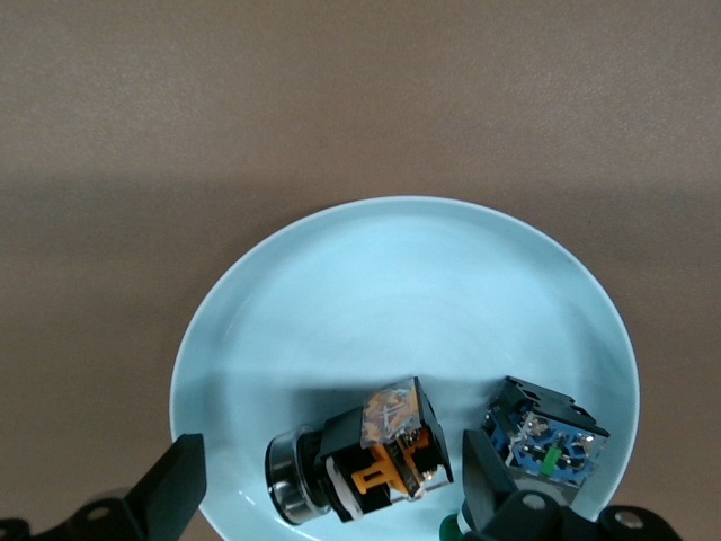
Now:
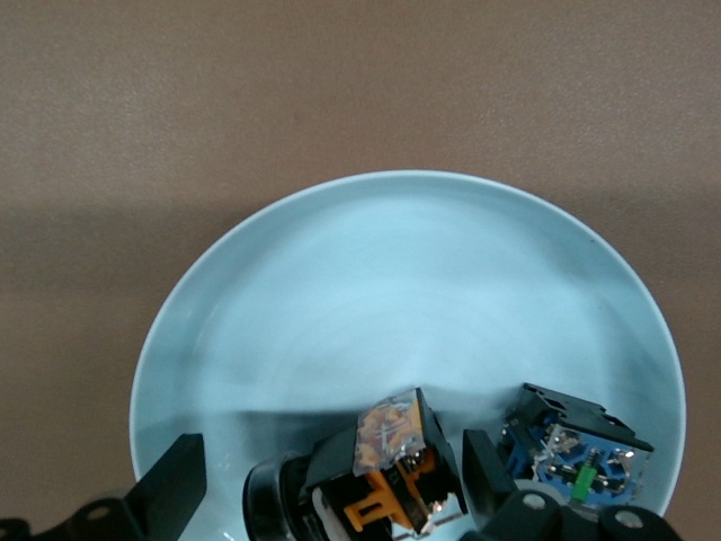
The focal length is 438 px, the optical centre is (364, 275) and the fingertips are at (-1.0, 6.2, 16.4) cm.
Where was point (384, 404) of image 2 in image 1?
[386, 389]
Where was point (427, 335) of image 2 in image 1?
[425, 332]
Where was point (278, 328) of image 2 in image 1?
[299, 318]
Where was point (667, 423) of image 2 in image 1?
[624, 412]
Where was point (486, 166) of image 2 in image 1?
[483, 189]
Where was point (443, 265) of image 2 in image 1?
[441, 273]
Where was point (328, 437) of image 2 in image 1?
[338, 416]
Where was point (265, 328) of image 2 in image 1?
[288, 318]
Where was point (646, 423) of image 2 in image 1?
[606, 411]
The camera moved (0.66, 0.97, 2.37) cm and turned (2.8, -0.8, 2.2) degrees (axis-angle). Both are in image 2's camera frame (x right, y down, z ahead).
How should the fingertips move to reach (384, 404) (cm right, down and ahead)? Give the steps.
Same point in image 1: (386, 389)
Lens distortion: small
With the camera's turn undone = (386, 389) rotated by (-2.8, 0.8, -2.2) degrees = (397, 411)
Parallax in x = 397 - 384 = 13 px
Pixels from centre = 397 - 364 = 33 px
Depth = (focal length × move right - pixels from centre × move ahead) / parallax = (438 × 0.66 - 33 × 2.37) / 13 = (289.08 - 78.21) / 13 = 210.87 / 13 = 16.2 cm
Right of the camera = (x - centre x) × depth / focal length = (384 - 364) × 16.2 / 438 = 0.7 cm
Down from the camera = (y - centre y) × depth / focal length = (404 - 275) × 16.2 / 438 = 4.8 cm
From the fingertips = (right, down, depth) - fingertips = (0.7, 4.8, 16.2) - (-1.0, 6.2, 16.4) = (1.7, -1.4, -0.2) cm
Would the fingertips close on that exact spot? maybe
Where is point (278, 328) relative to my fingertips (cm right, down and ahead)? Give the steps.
Same point in image 1: (299, 318)
Lens distortion: small
With the camera's turn undone = (299, 318) rotated by (-2.8, 0.8, -2.2) degrees = (307, 342)
Parallax in x = 307 - 278 = 29 px
Pixels from centre = 307 - 364 = -57 px
Depth = (focal length × move right - pixels from centre × move ahead) / parallax = (438 × 0.66 - (-57) × 2.37) / 29 = (289.08 - (-135.09)) / 29 = 424.17 / 29 = 14.6 cm
Right of the camera = (x - centre x) × depth / focal length = (278 - 364) × 14.6 / 438 = -2.9 cm
Down from the camera = (y - centre y) × depth / focal length = (328 - 275) × 14.6 / 438 = 1.8 cm
From the fingertips = (right, down, depth) - fingertips = (-2.9, 1.8, 14.6) - (-1.0, 6.2, 16.4) = (-1.9, -4.4, -1.8) cm
Would the fingertips close on that exact spot? no
